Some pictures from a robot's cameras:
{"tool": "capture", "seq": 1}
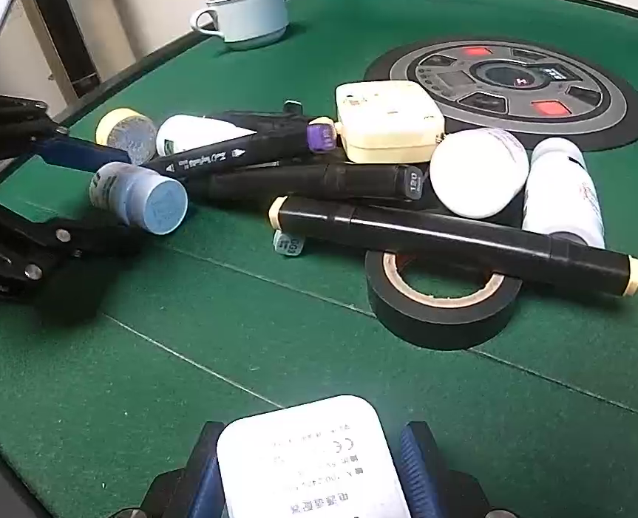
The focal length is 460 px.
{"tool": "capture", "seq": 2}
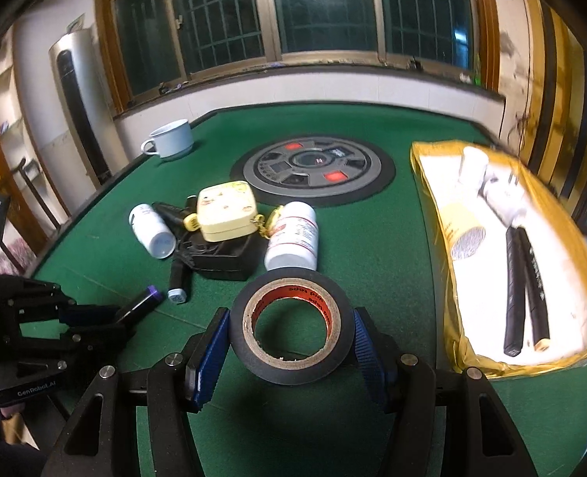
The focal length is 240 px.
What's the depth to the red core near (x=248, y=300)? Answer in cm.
11.5

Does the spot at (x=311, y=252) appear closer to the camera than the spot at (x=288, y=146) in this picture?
yep

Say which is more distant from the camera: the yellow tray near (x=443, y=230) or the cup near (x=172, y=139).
cup

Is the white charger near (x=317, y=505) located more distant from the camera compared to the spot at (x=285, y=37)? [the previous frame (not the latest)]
nope

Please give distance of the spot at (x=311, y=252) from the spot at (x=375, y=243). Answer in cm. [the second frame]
7.1

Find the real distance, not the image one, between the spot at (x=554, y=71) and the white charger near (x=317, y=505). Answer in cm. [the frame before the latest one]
33.3

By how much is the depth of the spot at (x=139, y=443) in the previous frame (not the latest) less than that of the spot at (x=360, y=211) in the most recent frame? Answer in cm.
8.4

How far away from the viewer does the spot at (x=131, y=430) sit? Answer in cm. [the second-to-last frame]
15.3

